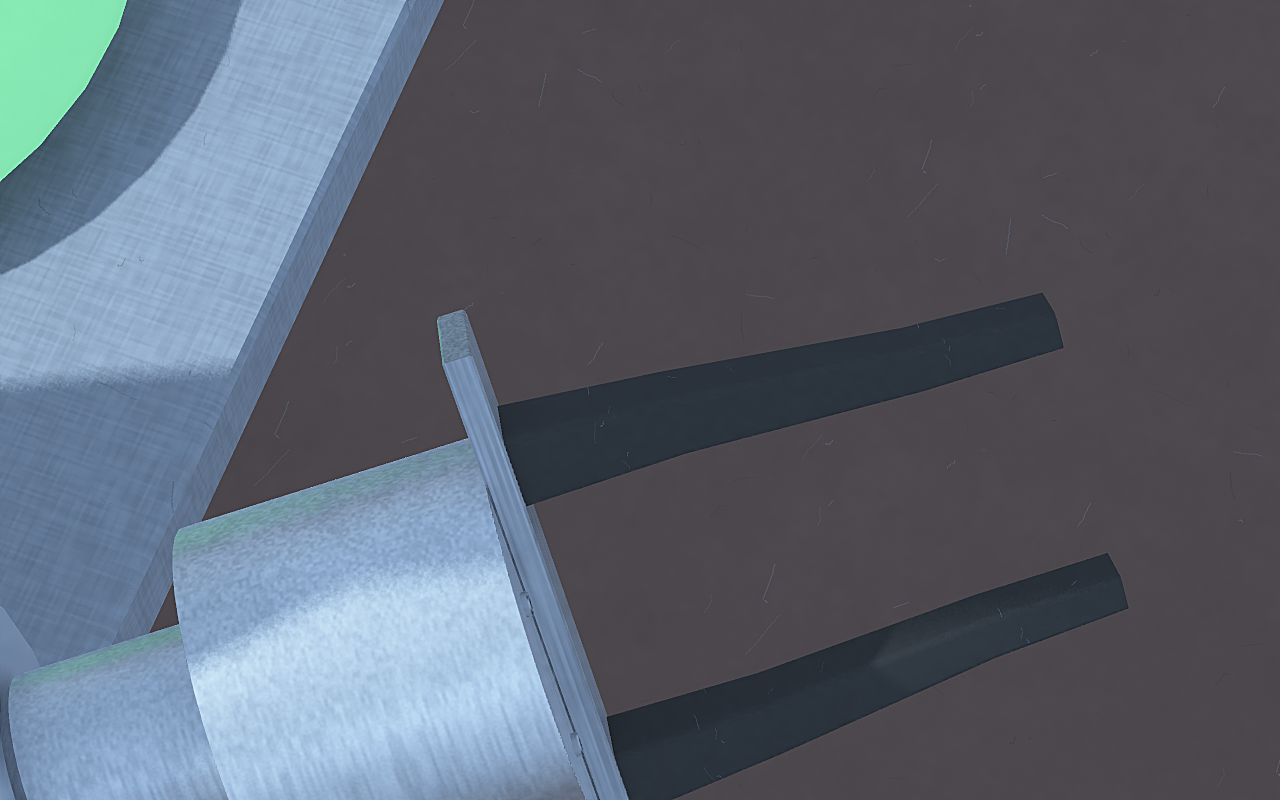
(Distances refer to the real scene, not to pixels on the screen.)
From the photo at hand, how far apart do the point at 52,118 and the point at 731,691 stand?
282mm

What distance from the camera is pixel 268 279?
2.602ft

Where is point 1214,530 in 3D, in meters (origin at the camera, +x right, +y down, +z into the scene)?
(0.345, 0.078, 1.773)

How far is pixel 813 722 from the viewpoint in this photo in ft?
2.00

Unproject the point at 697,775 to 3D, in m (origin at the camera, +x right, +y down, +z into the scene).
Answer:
(0.012, 0.078, 0.609)

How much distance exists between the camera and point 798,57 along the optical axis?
6.286ft

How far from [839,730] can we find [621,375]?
262 mm

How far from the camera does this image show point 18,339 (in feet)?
2.57

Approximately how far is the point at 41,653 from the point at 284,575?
0.647 ft

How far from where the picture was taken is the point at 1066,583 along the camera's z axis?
1.993 ft

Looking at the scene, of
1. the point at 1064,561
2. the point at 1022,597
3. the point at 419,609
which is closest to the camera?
the point at 419,609

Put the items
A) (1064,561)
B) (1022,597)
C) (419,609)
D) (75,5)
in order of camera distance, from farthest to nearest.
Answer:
1. (1064,561)
2. (75,5)
3. (1022,597)
4. (419,609)

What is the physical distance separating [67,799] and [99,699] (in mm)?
20

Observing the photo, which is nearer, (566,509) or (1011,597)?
(1011,597)

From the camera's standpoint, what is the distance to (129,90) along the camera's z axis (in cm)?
81.9

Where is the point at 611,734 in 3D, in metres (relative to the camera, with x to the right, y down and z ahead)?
(-0.006, 0.069, 0.612)

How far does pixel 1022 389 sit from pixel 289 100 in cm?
105.1

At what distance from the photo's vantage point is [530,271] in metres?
1.84

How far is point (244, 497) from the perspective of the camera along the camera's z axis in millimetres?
1775

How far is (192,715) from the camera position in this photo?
0.58 meters

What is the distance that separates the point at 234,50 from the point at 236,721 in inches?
12.23

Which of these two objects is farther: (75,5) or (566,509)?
(566,509)

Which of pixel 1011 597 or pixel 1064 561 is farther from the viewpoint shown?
pixel 1064 561
